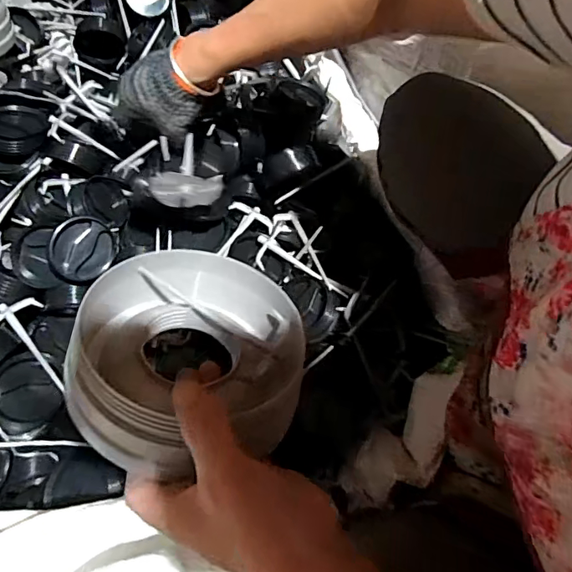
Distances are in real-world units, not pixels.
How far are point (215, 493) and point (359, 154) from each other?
17.94 inches

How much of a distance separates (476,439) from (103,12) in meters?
0.668

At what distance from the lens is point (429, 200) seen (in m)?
0.519

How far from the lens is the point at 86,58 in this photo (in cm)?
64.1

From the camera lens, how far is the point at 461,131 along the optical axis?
0.485 meters

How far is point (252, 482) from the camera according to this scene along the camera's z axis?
0.275m

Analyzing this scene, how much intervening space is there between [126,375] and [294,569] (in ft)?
0.499

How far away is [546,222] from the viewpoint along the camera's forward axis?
30.4 centimetres

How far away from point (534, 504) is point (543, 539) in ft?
0.054

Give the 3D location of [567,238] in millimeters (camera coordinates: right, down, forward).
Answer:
(153, -29, 281)

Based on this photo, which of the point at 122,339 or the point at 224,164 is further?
the point at 224,164

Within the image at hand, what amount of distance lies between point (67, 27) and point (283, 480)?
665 millimetres

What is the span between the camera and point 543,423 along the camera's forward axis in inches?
10.81

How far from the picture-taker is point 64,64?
594 mm

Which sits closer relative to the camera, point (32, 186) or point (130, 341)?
point (130, 341)

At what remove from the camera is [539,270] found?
0.305 m

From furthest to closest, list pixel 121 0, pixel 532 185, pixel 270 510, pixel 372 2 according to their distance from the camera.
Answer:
pixel 121 0
pixel 532 185
pixel 372 2
pixel 270 510

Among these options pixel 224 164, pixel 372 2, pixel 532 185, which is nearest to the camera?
pixel 372 2

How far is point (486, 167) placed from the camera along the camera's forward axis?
0.500 meters

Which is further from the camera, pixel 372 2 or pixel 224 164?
pixel 224 164

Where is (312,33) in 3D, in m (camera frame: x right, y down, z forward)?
(0.021, -0.204, 0.366)

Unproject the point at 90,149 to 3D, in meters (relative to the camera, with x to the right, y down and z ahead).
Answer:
(-0.241, -0.170, 0.568)
